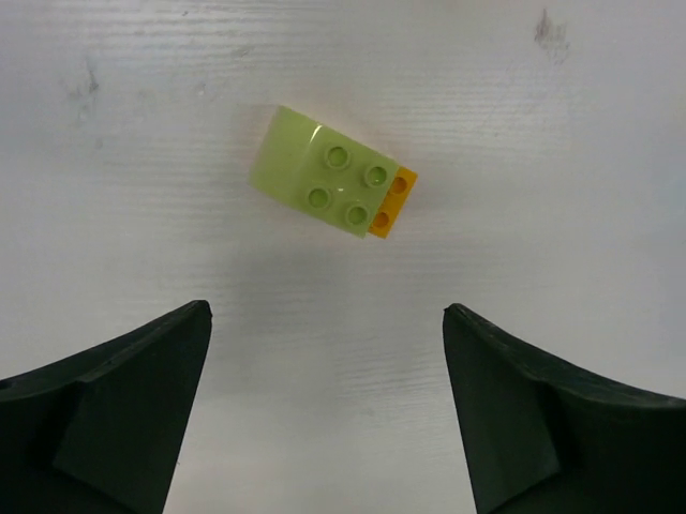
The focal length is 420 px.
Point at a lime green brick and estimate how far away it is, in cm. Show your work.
Pixel: (313, 168)
Edge pixels: (303, 211), (340, 134)
Size in pixels = sqrt((340 - 303)^2 + (211 - 134)^2) = 85 px
Real size: about 3.0 cm
Distance from the camera = focal length * real size / size in pixels = 420 * 3.0 / 85 = 14.8 cm
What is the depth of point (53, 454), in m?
0.070
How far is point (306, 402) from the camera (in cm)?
22.7
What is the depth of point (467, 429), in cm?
11.9
